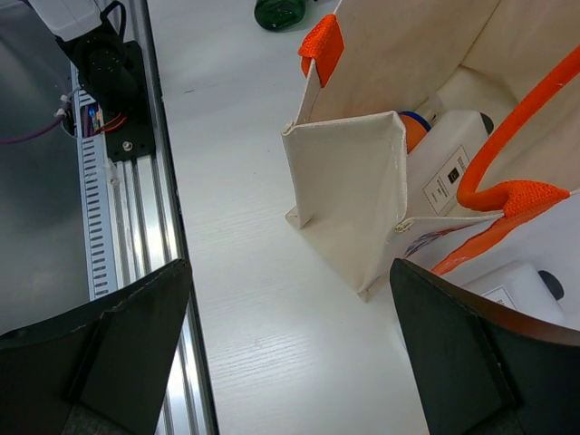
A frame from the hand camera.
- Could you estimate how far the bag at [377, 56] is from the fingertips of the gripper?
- Roughly 27.1 cm
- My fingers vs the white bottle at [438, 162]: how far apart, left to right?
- Right: 16.4 cm
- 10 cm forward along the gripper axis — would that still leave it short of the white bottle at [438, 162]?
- Yes
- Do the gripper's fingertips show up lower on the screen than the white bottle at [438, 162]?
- Yes
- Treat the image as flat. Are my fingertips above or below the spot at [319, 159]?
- Below
